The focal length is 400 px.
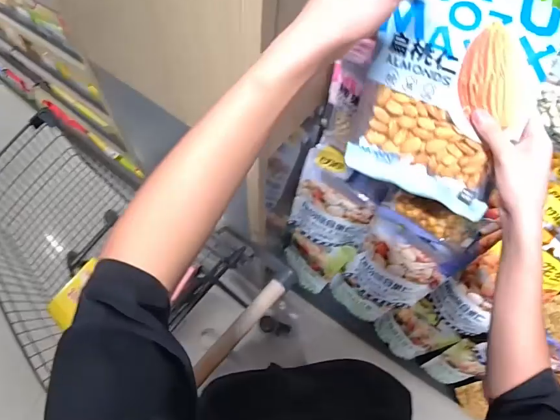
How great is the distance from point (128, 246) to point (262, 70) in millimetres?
159

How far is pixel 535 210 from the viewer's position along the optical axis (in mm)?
315

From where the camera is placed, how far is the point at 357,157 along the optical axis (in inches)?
17.36

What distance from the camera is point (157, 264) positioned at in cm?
28.7

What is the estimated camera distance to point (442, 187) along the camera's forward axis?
402mm

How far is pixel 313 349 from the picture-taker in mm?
1504

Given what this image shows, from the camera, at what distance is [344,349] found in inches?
60.59

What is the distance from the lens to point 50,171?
1095 millimetres

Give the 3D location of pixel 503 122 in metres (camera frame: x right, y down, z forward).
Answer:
(0.205, -0.088, 0.327)

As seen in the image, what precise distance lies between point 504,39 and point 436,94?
0.088 meters

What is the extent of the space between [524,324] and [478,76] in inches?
9.86

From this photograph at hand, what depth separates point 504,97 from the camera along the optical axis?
32.0 centimetres

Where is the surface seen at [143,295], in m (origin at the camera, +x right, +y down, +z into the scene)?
(-0.103, 0.061, 0.281)

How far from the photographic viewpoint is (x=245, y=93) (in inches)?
9.94

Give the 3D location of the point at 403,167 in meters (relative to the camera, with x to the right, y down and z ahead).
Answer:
(0.131, -0.047, 0.414)
